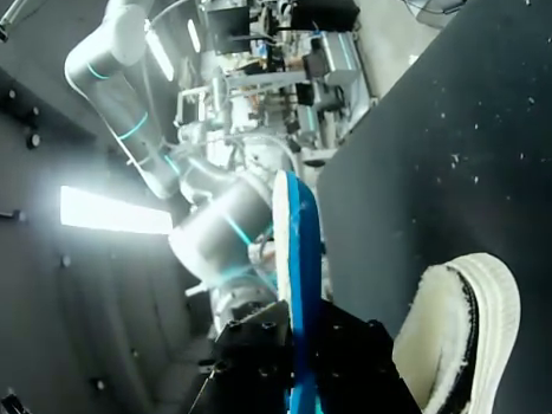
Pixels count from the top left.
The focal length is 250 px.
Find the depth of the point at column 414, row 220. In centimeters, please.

23.6 cm.

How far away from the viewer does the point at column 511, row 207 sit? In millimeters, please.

106 mm.

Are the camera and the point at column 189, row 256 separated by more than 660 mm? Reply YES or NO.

NO.

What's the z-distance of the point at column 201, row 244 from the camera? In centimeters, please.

34.1 cm.

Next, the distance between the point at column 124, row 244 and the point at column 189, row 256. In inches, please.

144.2 in.

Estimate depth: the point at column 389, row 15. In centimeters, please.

114.1 cm.

